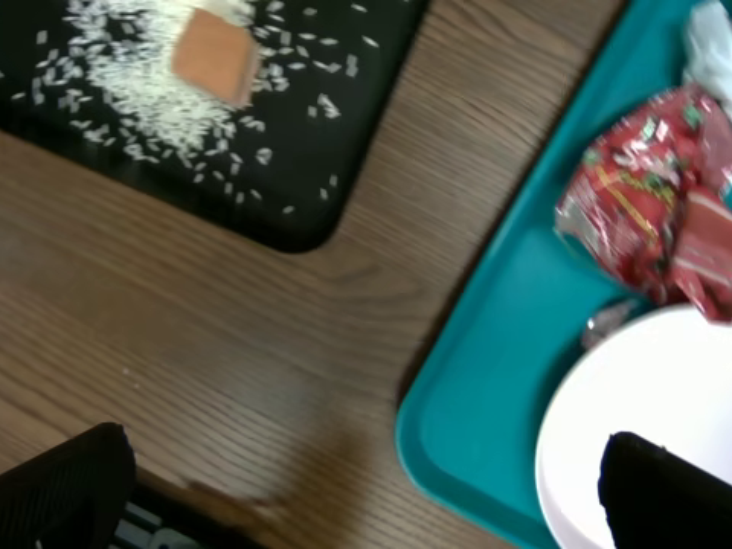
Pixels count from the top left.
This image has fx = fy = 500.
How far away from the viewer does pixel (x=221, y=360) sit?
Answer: Roughly 0.312 m
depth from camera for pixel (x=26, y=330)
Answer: Roughly 0.318 m
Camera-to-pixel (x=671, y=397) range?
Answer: Roughly 0.289 m
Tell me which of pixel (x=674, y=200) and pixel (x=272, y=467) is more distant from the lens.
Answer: Pixel (x=272, y=467)
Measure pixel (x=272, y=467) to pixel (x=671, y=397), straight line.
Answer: Roughly 0.249 m
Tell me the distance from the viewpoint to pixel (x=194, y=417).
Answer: Roughly 0.319 m
